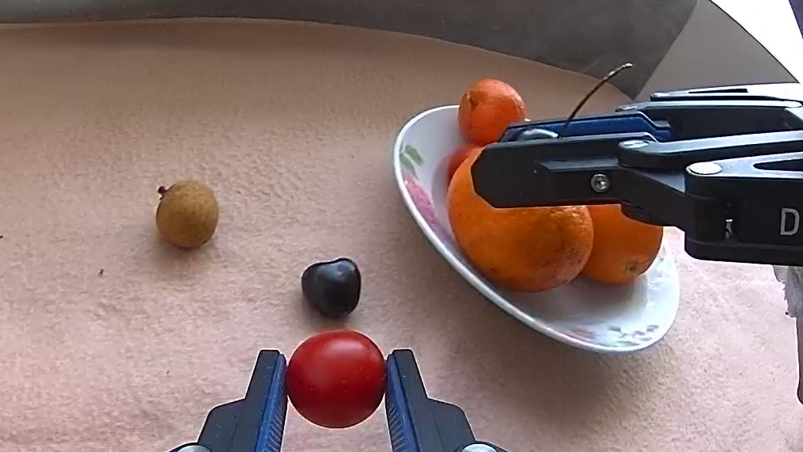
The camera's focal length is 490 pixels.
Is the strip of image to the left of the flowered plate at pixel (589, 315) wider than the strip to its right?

yes

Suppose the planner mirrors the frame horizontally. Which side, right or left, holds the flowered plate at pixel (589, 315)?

left

